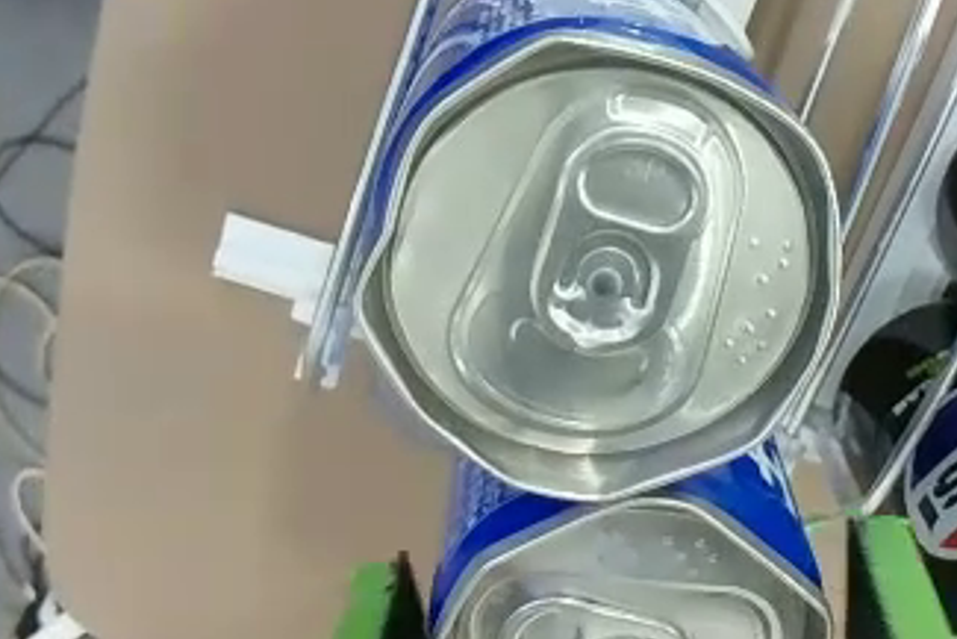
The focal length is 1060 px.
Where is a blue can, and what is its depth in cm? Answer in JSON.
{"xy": [640, 637], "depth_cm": 12.6}
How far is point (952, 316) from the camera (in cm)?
25.0
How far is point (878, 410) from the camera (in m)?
0.25
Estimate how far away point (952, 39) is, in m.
0.24
